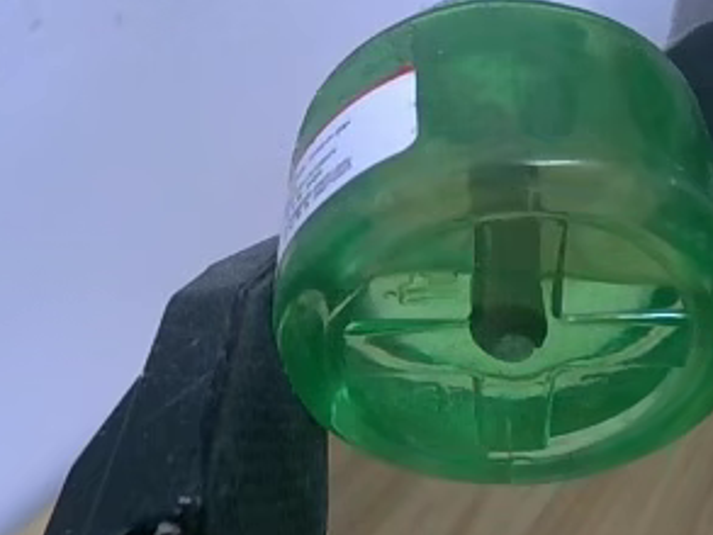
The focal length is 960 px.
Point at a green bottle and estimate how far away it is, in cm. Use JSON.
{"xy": [517, 276], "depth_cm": 7.8}
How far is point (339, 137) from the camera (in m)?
0.087
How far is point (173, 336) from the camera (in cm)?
8.0
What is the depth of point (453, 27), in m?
0.094
